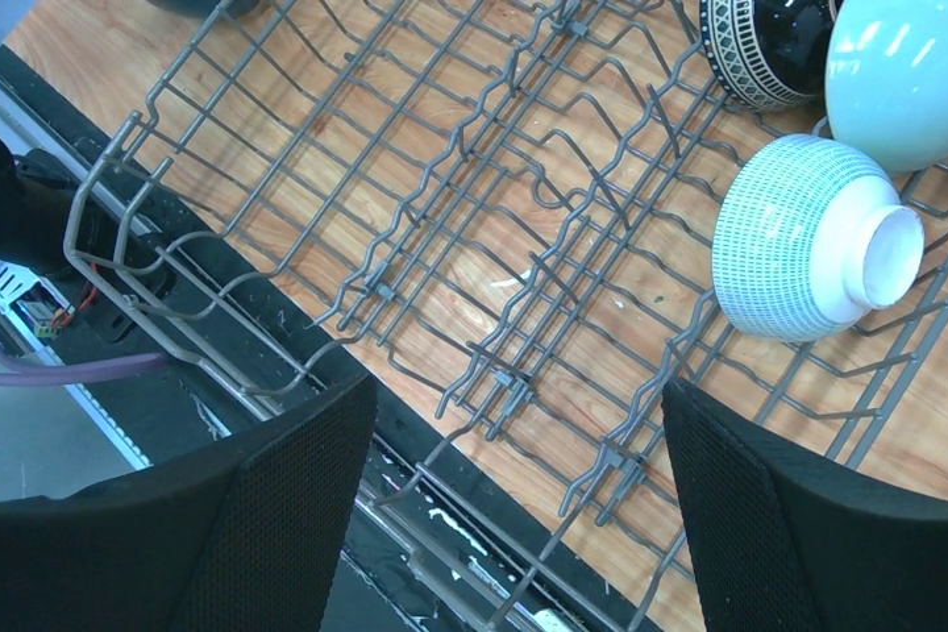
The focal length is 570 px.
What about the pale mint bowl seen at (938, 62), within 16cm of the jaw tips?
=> Nope.
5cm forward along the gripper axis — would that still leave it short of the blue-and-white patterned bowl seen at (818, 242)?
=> Yep.
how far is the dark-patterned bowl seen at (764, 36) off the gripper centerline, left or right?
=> Right: 12.4cm.
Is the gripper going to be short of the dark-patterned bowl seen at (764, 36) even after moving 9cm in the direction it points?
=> Yep.
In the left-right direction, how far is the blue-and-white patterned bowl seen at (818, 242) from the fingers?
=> Right: 13.2cm.
